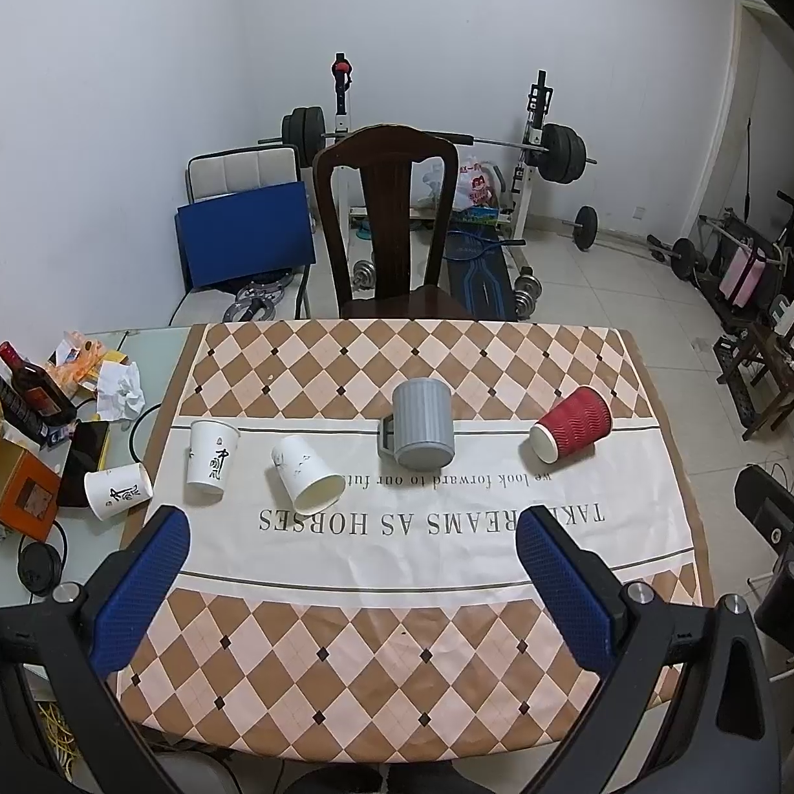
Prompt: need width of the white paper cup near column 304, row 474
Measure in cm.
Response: 6.0 centimetres

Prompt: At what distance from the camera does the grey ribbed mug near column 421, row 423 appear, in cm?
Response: 49.2 centimetres

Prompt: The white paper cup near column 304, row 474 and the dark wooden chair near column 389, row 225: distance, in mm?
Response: 863 millimetres

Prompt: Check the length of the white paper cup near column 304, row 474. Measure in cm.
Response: 10.3 centimetres

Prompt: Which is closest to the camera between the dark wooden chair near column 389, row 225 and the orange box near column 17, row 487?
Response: the orange box

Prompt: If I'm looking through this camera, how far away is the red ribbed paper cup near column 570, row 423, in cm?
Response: 48.7 centimetres

